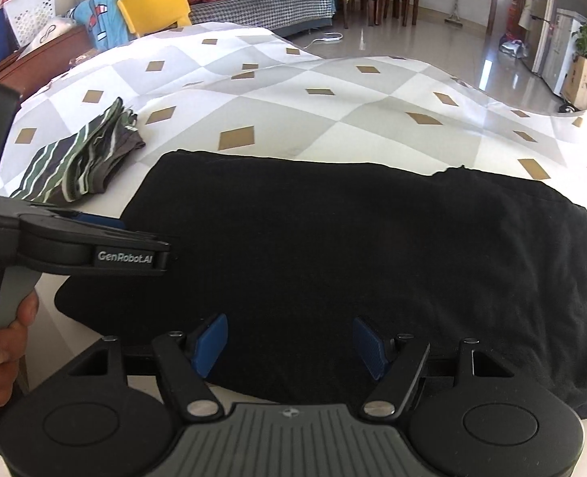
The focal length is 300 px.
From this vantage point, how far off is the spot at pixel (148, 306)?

19.6 cm

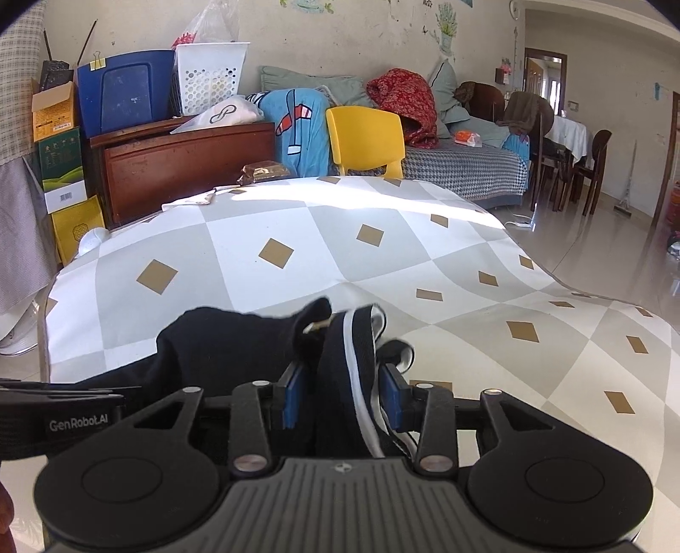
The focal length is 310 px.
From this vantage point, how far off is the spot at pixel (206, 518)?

4.0 cm

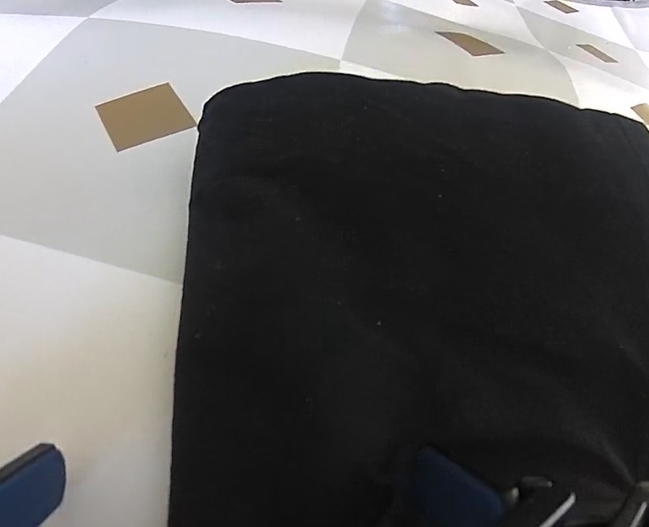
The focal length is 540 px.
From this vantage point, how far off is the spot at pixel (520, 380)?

15.3 cm

